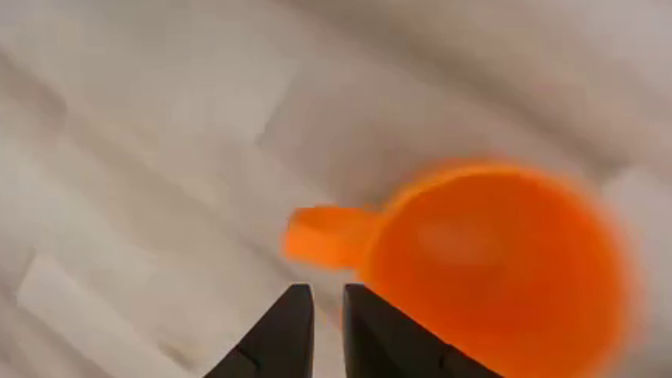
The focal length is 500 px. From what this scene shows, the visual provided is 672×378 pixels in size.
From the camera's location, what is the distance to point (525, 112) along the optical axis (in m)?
0.25

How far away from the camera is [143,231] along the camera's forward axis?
0.29 m

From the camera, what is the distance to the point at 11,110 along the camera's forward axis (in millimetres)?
293

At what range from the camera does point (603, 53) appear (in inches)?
9.50

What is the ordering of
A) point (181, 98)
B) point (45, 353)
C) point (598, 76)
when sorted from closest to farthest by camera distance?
point (598, 76)
point (181, 98)
point (45, 353)

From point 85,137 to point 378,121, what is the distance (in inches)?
6.70

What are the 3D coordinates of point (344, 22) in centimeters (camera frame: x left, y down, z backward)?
(-0.3, -8.2, -25.7)

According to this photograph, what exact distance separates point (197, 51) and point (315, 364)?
0.18 m

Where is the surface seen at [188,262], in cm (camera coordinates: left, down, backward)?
(8.6, 4.3, -28.6)

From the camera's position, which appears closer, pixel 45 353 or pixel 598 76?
pixel 598 76

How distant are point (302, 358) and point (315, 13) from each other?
0.714ft

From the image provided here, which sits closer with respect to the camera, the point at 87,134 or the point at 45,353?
the point at 87,134

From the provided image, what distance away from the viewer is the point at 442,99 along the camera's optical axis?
0.834ft

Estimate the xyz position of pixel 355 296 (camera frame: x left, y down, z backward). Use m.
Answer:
(-0.004, 0.021, -0.100)

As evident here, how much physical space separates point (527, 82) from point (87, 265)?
26.5cm

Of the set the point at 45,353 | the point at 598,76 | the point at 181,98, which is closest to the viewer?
the point at 598,76

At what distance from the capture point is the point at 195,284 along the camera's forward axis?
0.941ft

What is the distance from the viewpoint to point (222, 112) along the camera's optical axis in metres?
0.27

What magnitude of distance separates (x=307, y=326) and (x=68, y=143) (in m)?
0.26

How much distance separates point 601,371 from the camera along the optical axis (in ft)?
0.84

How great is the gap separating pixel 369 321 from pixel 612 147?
20.3 centimetres

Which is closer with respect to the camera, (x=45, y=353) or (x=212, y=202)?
(x=212, y=202)

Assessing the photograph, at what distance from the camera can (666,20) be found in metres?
0.24
